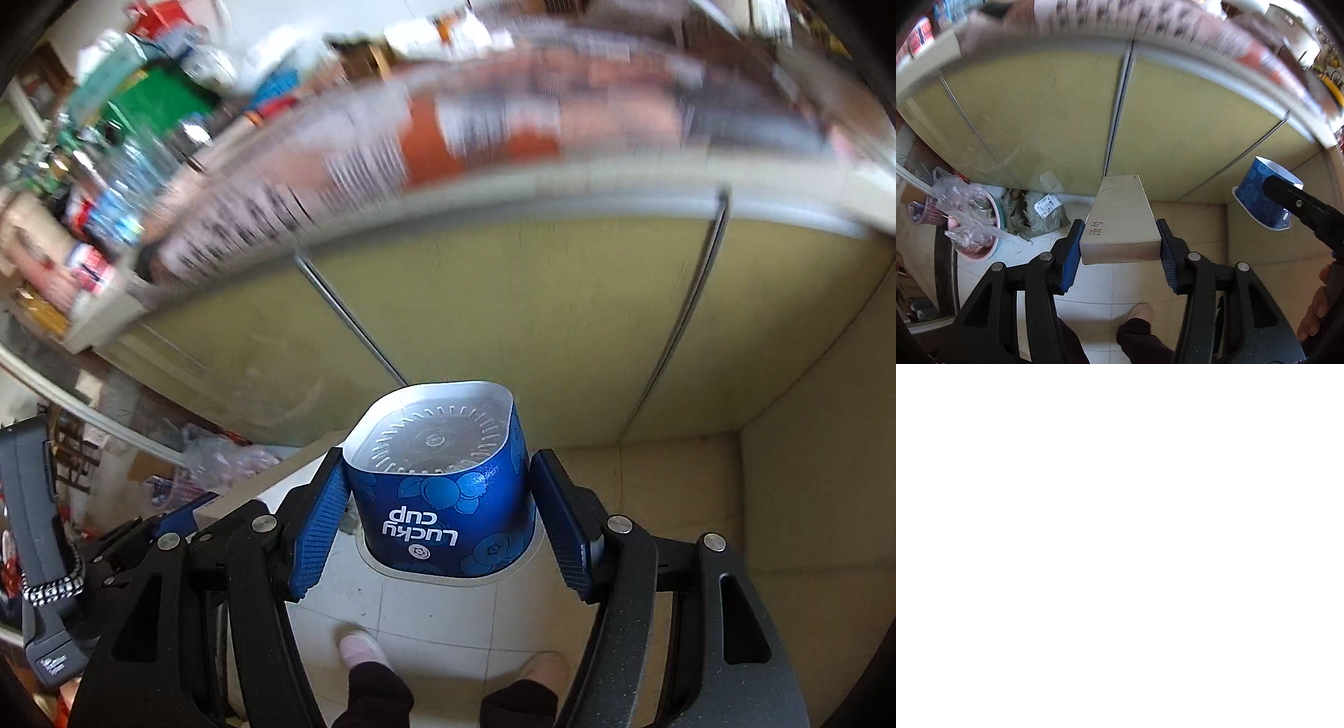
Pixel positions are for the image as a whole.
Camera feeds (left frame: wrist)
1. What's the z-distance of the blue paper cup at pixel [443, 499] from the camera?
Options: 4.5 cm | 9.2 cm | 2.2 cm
9.2 cm
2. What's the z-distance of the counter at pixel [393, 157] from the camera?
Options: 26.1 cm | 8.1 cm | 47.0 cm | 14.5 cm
14.5 cm
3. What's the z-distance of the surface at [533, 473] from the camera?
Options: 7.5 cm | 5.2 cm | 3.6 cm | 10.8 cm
10.8 cm
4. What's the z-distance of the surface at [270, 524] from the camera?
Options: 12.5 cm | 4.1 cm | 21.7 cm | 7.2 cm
7.2 cm
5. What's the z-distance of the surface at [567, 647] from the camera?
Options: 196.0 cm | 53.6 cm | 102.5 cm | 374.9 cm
53.6 cm
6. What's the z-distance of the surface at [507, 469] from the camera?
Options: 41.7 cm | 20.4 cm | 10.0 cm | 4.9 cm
10.0 cm
